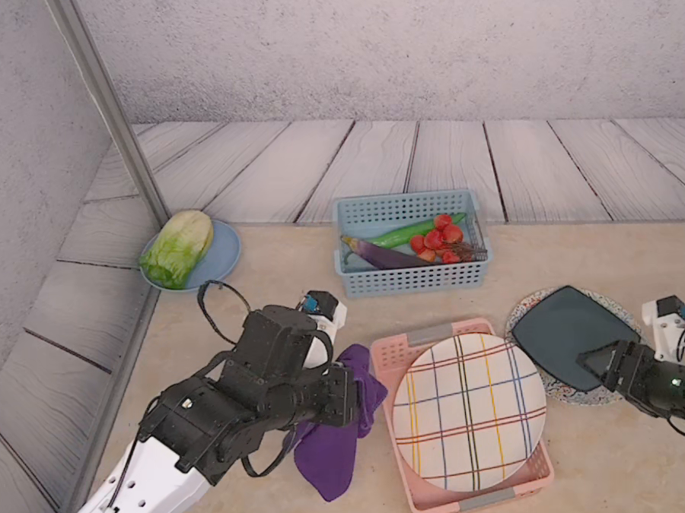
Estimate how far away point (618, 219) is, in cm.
126.8
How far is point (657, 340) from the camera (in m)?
0.71
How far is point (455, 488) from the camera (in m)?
0.85
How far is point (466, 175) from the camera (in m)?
1.18
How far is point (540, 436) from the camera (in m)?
0.83
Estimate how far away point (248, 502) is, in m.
0.87
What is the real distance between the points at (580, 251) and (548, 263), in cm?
8.5
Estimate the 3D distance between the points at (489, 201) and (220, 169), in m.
0.56
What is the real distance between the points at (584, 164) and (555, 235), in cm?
16.1
